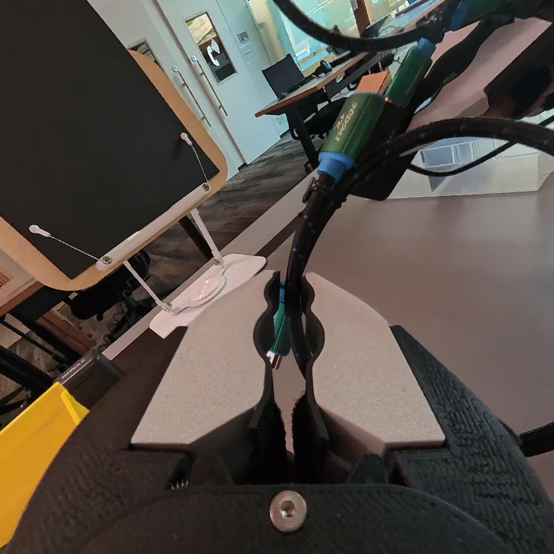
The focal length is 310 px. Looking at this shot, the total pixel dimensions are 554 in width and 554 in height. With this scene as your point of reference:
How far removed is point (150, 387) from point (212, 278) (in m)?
0.561

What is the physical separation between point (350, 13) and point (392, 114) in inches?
244.95

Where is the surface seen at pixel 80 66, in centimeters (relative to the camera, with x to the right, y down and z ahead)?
(-27.4, -29.3, 47.5)

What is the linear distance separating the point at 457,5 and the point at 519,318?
0.229 meters

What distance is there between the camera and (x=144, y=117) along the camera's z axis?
506 millimetres

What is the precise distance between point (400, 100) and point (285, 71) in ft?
11.178

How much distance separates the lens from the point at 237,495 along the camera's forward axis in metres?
0.049

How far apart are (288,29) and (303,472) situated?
6.196 meters

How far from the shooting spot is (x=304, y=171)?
349.2 cm

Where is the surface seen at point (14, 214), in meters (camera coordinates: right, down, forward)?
(-0.331, -0.075, 0.417)

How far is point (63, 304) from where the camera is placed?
3.226 m

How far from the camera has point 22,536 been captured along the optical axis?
0.049 metres

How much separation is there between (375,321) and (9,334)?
4.687 m

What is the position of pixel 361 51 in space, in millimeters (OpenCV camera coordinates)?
(37, -95, 138)

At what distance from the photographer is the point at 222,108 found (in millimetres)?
4960

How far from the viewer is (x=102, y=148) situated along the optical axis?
473mm

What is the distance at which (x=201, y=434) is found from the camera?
2.50 inches

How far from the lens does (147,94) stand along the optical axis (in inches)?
20.18
